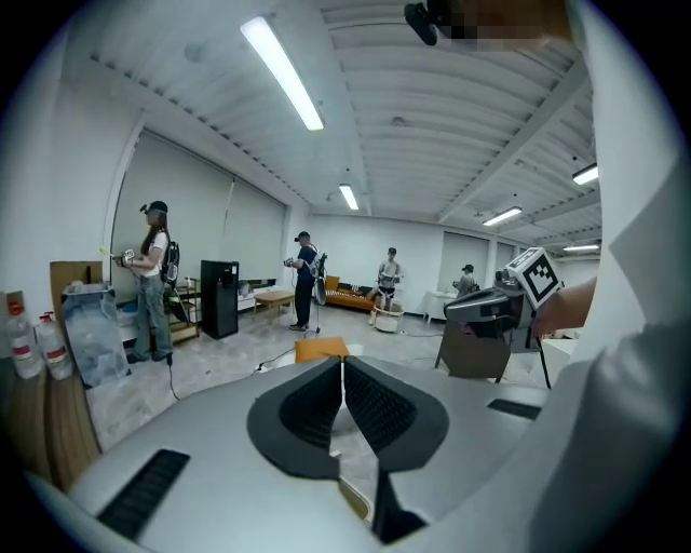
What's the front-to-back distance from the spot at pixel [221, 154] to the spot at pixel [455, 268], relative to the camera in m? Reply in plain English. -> The spot at pixel [455, 268] is farther by 2.43 meters.
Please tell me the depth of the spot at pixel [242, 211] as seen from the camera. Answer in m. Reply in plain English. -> The depth is 2.76 meters.
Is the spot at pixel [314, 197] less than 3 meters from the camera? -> no
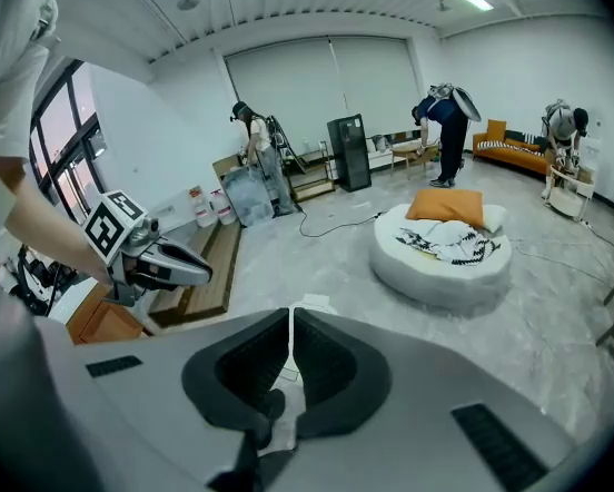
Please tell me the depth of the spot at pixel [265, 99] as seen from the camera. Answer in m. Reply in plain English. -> The depth is 2.01 meters.
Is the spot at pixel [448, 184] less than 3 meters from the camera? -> yes
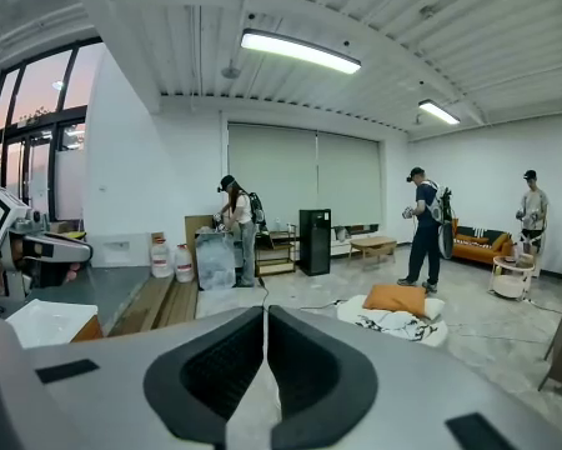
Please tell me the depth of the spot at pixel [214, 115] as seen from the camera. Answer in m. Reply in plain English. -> The depth is 2.73 meters.
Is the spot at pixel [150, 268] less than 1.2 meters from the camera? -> no
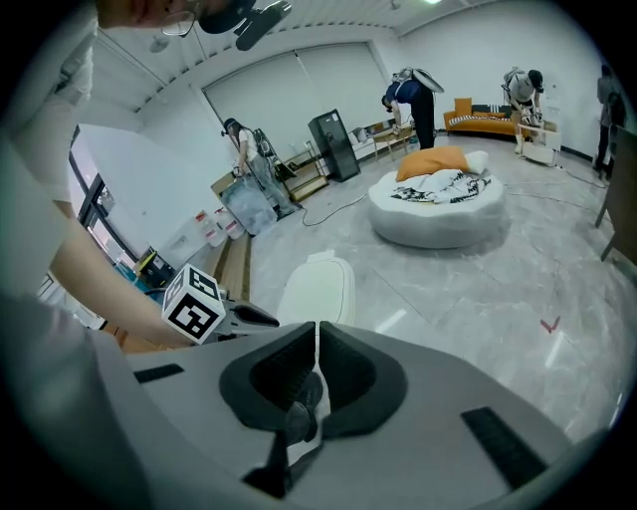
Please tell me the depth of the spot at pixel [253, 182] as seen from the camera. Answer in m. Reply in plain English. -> The depth is 1.84 meters.
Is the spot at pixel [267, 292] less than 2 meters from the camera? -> yes
